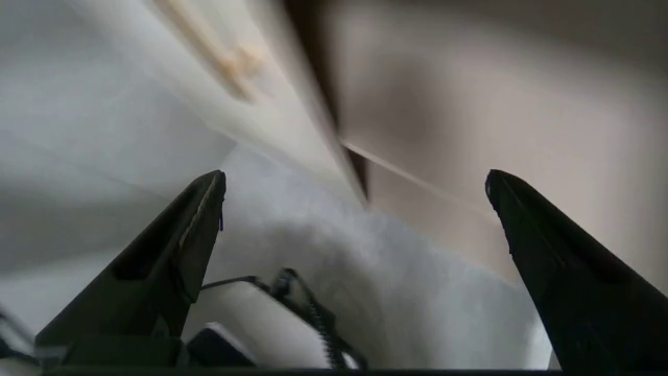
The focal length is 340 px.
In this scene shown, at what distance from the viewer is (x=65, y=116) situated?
52.4 centimetres

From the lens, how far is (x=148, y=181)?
27.11 inches

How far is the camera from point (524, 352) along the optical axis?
64.1 centimetres

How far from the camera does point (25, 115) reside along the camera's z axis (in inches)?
19.06

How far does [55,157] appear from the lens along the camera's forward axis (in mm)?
544

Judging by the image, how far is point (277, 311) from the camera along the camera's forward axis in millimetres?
536

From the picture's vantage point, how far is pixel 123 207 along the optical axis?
0.675 meters

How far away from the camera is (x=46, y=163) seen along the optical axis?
53.9 centimetres
